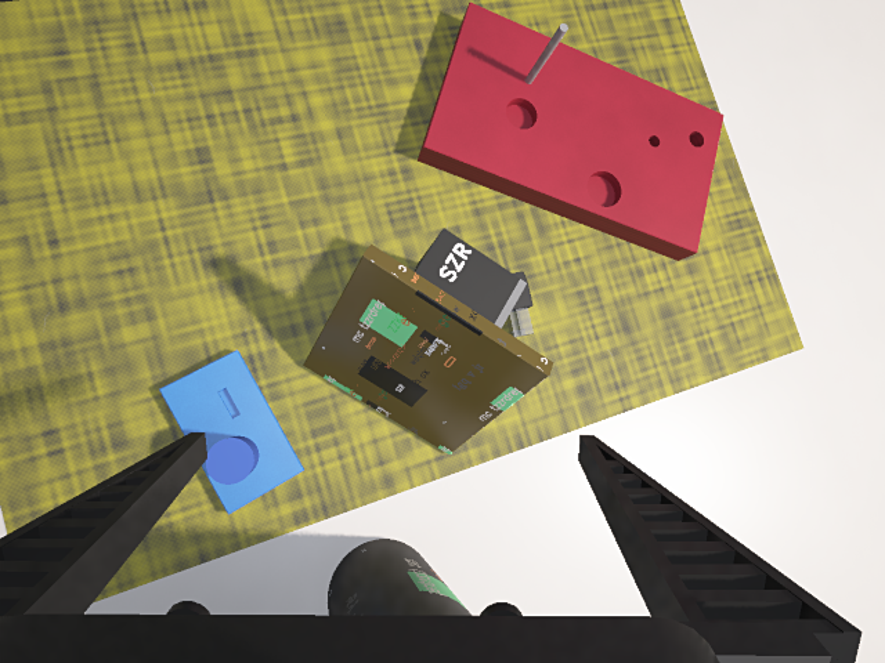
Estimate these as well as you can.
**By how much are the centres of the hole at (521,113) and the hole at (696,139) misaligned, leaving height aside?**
around 4.5 inches

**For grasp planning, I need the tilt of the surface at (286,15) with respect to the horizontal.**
around 0 deg

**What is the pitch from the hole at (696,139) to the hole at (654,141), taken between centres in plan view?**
around 1.2 inches

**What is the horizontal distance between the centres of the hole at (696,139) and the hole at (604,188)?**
around 3.0 inches

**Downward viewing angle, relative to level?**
around 74 deg

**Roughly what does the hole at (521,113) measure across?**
around 0.8 inches

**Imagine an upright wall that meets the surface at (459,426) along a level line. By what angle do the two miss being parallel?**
around 27 deg

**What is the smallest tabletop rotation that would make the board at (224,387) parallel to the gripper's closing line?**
around 59 deg

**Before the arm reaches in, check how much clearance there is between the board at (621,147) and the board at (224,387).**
around 5.7 inches

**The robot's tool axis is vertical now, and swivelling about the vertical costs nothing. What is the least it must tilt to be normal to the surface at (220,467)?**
around 0 deg

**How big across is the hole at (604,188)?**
around 0.9 inches

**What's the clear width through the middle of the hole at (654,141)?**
around 0.3 inches

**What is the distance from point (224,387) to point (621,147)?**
around 10.3 inches

